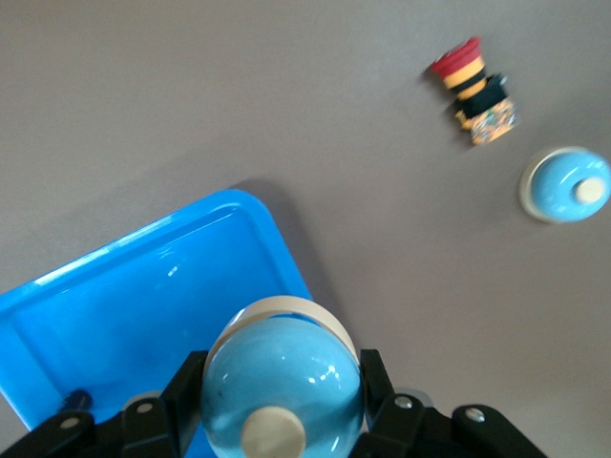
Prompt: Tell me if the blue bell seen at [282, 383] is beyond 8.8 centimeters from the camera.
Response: Yes

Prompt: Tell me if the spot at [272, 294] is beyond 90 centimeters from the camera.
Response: No

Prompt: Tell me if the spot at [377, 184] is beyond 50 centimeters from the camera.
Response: No

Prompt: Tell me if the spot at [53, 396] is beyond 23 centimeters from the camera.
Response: Yes

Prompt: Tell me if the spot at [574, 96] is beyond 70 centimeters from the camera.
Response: No

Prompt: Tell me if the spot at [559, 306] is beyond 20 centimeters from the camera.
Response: Yes

